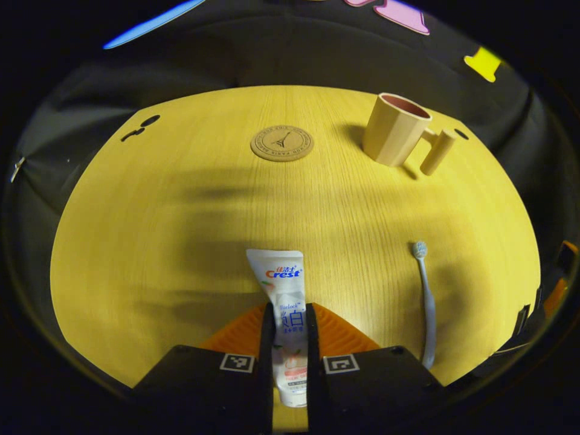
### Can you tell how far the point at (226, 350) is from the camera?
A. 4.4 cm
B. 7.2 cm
B.

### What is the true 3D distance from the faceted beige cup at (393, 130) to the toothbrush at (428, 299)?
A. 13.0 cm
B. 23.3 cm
B.

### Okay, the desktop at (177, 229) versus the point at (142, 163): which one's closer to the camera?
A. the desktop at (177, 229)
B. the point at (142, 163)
A.

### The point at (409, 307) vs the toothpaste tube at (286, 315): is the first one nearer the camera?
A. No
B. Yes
A.

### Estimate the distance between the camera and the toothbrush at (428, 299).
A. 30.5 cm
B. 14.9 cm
B.

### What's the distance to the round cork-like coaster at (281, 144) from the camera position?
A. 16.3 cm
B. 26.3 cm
B.

